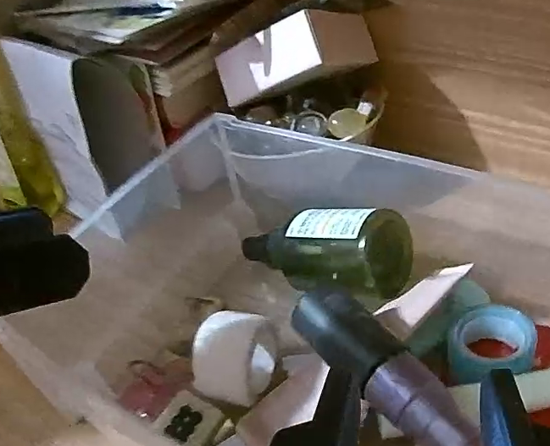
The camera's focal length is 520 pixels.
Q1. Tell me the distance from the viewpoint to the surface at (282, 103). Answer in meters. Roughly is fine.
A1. Approximately 0.31 m.

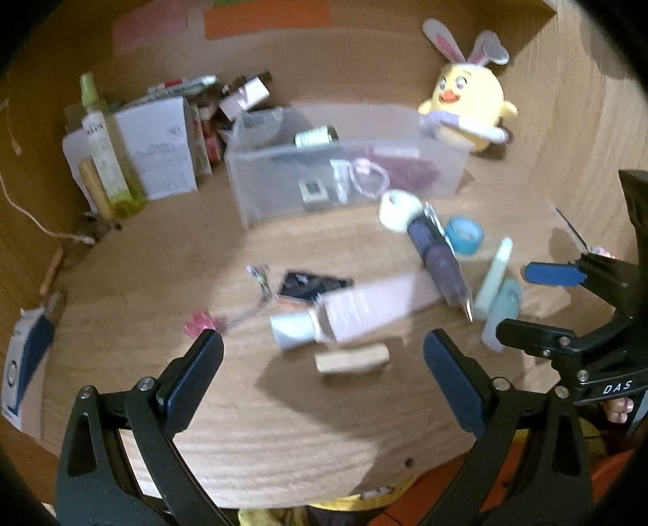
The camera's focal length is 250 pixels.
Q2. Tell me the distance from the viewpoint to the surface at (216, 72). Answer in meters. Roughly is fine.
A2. Approximately 0.30 m.

